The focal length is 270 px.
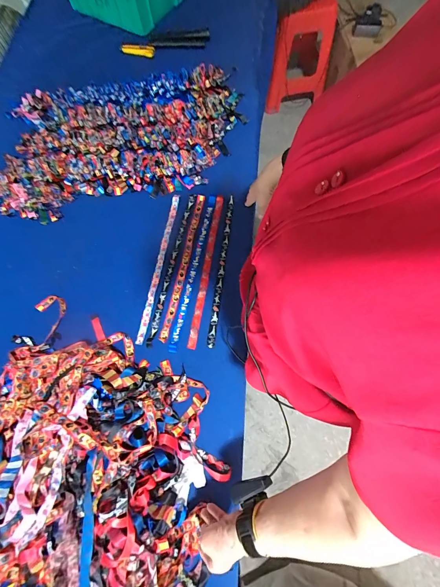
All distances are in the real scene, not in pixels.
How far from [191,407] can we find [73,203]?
2.346 feet

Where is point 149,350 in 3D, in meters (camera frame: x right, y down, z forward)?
(-0.179, 0.145, 0.691)

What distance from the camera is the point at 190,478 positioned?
1.915ft

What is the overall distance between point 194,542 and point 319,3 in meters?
2.503

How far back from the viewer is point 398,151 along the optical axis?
0.171 m

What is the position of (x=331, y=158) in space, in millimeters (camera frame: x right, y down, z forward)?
(89, -107, 216)

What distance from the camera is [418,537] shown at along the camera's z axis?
214mm

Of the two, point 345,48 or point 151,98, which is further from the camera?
point 345,48

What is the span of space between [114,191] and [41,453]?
0.712 m

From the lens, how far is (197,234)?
0.790 meters

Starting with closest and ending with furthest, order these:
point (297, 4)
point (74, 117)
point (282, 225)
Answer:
point (282, 225) → point (74, 117) → point (297, 4)

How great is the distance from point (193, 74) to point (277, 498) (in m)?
1.208

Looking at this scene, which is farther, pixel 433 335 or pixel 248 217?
pixel 248 217

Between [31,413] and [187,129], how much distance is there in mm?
902

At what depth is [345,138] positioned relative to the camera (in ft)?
0.681

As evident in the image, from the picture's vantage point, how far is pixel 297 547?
0.345 m

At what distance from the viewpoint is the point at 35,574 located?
55.3cm

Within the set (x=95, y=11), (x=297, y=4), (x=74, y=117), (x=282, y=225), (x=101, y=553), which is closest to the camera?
(x=282, y=225)

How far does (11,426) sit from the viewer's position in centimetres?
59.6

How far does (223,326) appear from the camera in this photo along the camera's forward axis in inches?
27.55

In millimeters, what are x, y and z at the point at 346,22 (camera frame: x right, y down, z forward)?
(731, -1565, 1563)

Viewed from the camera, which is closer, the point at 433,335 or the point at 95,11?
the point at 433,335

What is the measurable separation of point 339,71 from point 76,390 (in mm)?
2106
